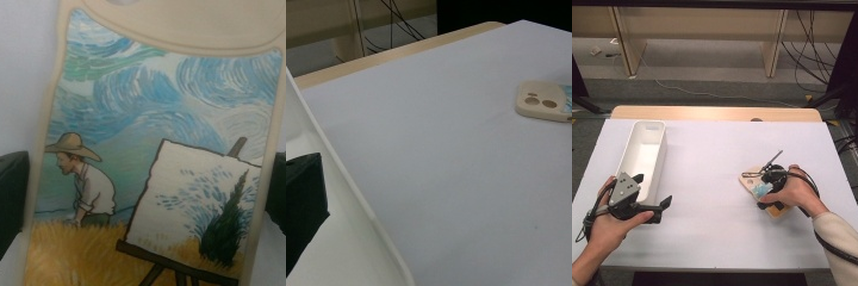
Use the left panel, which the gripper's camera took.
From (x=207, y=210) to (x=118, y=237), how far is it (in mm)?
27

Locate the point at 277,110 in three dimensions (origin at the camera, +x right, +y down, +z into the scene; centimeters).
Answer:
(4.2, -1.0, 8.5)

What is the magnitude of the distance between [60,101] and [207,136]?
0.04 metres

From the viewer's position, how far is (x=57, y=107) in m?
0.07

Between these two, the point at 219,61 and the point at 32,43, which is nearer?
the point at 219,61

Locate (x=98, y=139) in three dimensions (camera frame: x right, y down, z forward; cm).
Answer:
(-1.3, -0.1, 7.4)

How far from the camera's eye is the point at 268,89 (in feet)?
0.27

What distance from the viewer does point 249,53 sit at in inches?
3.16

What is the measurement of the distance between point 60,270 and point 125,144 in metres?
0.04

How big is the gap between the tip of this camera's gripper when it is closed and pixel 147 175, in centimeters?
3.8

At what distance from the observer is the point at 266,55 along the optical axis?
8.2cm

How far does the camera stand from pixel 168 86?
0.08 meters

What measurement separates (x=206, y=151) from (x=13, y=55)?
0.08 metres

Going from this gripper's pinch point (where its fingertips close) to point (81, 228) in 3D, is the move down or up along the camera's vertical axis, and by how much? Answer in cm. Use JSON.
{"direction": "down", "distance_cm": 1.8}

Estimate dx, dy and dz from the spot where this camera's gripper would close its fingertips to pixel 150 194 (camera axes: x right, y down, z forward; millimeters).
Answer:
(2, 8, -38)

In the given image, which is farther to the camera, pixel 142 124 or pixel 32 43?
pixel 32 43

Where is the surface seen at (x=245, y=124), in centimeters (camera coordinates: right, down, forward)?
(3.1, -0.6, 8.0)

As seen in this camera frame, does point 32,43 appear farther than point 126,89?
Yes

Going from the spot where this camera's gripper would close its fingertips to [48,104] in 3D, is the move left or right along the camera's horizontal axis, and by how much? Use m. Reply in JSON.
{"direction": "left", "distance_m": 0.028}

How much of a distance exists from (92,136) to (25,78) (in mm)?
48

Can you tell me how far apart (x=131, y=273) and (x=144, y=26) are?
73mm

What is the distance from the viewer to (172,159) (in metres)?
0.08

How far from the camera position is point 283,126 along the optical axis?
0.356 feet

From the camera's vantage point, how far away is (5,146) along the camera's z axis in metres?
0.10

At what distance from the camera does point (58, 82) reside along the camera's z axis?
7.4cm
